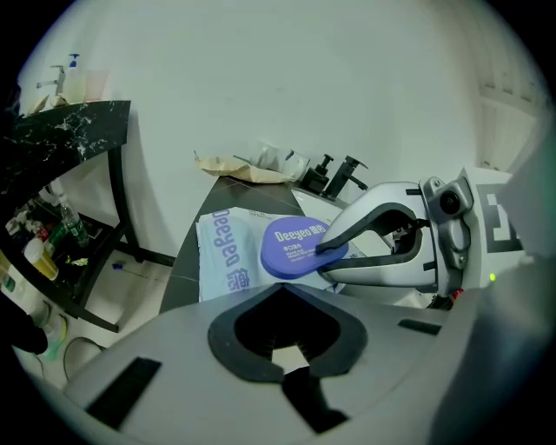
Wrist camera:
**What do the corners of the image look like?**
Dark and rounded off

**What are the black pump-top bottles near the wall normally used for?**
Dispensing liquid, such as soap or lotion

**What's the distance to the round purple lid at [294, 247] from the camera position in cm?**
About 13.1 cm

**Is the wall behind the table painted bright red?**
No, it is pale.

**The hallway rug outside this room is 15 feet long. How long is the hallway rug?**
The hallway rug is 15 feet long.

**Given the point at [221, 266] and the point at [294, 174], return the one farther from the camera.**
The point at [294, 174]

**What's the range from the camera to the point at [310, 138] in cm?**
About 40.8 cm

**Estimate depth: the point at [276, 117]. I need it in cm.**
About 35.0 cm

